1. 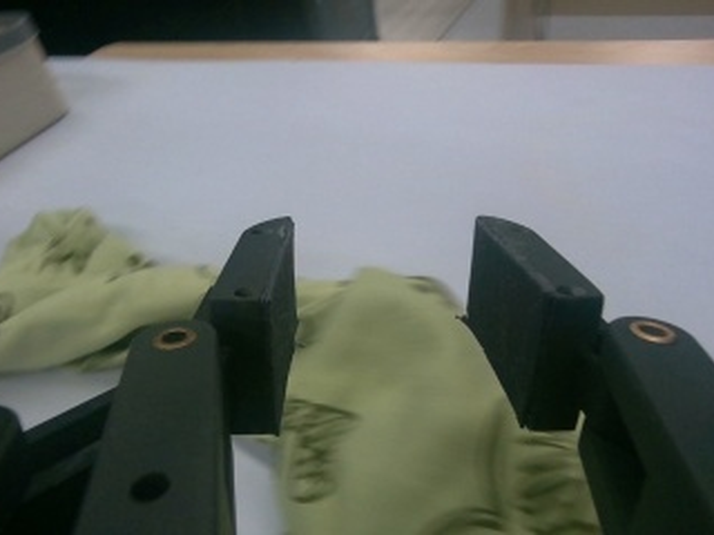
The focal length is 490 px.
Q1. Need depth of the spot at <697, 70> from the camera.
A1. 14.1 in

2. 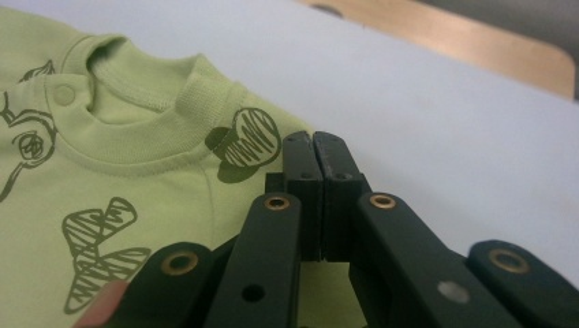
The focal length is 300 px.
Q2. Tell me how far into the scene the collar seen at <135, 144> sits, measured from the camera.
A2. 7.0 in

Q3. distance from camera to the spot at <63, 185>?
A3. 6.7 in

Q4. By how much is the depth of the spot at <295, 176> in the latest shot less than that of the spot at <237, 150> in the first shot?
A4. 11.4 in

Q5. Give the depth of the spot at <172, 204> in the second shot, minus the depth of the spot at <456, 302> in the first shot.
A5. -2.5 in

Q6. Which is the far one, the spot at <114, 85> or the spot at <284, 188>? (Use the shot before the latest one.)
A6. the spot at <114, 85>

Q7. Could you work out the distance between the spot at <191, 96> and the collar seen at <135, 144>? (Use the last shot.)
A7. 1.7 in

